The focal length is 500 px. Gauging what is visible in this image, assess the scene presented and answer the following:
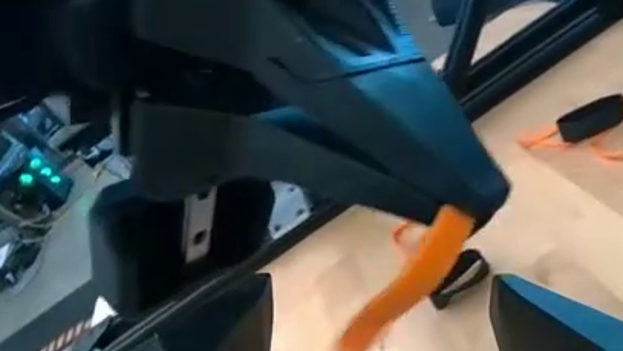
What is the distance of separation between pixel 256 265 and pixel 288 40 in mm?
480

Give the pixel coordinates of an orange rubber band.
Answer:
[409,267]

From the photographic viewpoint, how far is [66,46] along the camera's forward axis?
0.120 metres

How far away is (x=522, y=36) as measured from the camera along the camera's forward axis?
0.548 metres

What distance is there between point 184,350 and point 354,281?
15.55 inches

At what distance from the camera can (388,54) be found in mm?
104

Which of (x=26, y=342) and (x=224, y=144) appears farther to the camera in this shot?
(x=26, y=342)

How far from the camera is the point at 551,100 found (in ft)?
1.574

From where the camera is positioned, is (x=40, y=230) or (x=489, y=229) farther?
(x=40, y=230)

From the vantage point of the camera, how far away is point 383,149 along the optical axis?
0.304 ft

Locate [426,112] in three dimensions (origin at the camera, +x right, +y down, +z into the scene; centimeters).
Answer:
(2.2, -1.2, 9.6)

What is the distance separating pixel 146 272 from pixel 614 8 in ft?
1.821

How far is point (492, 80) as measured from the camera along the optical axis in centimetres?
53.4

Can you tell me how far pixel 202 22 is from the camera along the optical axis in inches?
3.95

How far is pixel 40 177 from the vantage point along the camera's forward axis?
3999 millimetres

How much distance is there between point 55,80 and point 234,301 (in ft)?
0.256

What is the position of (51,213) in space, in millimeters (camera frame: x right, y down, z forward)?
(-2066, 313, 4057)

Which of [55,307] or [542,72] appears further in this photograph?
[55,307]
